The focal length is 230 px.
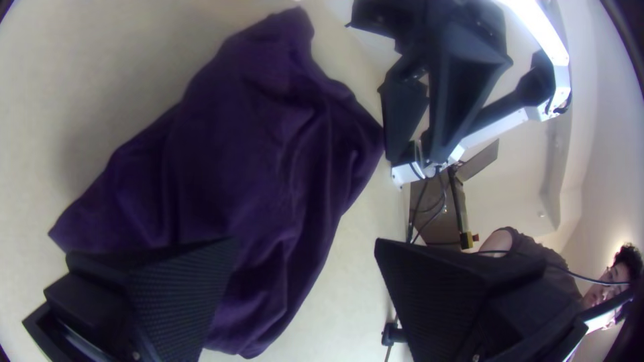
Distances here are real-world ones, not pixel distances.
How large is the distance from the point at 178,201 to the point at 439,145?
0.547ft

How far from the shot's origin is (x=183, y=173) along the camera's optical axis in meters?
0.15

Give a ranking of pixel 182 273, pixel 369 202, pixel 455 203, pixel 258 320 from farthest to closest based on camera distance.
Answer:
pixel 455 203 → pixel 369 202 → pixel 258 320 → pixel 182 273

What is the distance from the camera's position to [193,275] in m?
0.07

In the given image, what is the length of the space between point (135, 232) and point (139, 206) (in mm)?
18

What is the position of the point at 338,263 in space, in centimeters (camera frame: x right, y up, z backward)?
(4.1, -9.8, -27.7)

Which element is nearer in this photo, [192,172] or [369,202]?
[192,172]

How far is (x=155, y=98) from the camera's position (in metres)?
0.15

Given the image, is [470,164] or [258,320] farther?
[470,164]

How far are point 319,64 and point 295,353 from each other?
40.2cm

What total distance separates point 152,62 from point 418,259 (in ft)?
0.78

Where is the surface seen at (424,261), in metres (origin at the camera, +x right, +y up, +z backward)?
(0.039, -0.025, -0.065)

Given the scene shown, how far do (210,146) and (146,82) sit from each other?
0.298ft

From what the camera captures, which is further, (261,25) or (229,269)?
(261,25)

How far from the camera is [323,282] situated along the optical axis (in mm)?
251

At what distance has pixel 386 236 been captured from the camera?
0.38 meters

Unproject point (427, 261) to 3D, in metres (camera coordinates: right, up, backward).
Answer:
(0.039, -0.024, -0.064)

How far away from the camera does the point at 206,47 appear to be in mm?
195

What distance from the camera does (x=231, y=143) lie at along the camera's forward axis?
0.517 feet

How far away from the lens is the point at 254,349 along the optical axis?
0.532 ft

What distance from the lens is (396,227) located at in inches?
16.53

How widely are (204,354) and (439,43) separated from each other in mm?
265

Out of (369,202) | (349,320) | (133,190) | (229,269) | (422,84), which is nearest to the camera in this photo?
(229,269)
